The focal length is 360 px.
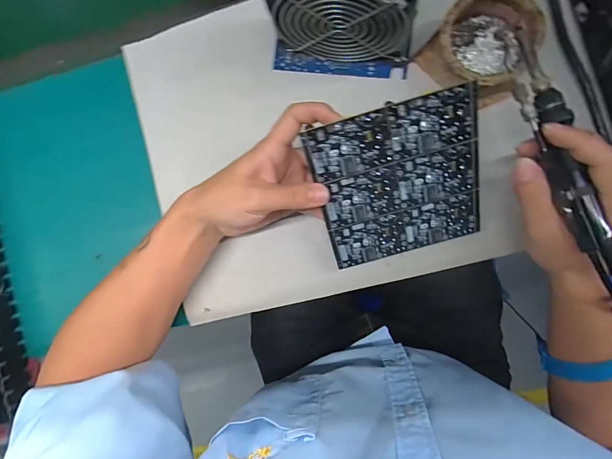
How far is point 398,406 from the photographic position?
0.336m

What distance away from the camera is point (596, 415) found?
0.368 meters

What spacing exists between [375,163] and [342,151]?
0.030m

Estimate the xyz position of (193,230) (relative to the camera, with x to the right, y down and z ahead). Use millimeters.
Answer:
(-101, 1, 324)

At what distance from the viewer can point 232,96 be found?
0.384 metres

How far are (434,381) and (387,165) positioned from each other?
22.5 cm

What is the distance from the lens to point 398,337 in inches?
23.11

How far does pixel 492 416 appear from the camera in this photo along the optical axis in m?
0.303

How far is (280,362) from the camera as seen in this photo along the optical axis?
1.812ft

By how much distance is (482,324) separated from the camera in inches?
22.39

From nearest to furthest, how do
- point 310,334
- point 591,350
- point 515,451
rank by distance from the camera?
point 515,451 → point 591,350 → point 310,334

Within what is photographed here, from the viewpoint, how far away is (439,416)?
0.307 m

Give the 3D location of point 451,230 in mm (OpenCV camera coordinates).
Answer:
(136, 1, 340)

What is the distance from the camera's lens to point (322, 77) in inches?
14.73

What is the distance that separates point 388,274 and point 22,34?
523 mm

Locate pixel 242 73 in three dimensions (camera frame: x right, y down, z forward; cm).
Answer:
(-6.7, -16.3, 38.1)

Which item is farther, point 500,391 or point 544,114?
point 500,391

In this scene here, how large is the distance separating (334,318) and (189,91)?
1.159 feet

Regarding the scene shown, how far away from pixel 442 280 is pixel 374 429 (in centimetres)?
32.9

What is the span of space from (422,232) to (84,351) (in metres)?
0.326

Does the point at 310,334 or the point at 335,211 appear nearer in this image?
the point at 335,211

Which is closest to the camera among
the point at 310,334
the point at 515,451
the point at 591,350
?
the point at 515,451

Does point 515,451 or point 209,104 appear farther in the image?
point 209,104
